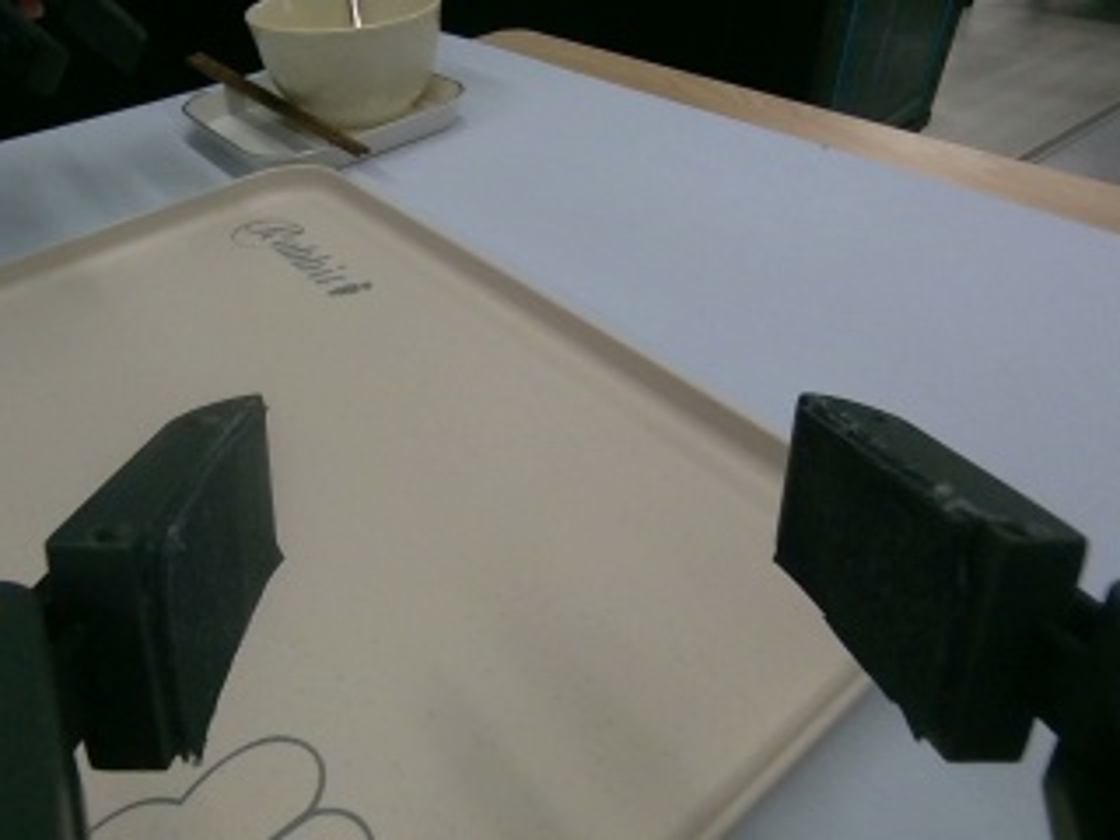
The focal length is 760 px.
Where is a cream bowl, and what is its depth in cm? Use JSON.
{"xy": [355, 71], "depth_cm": 44.1}
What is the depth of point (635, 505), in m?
0.233
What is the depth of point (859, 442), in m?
0.086
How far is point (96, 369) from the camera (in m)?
0.310
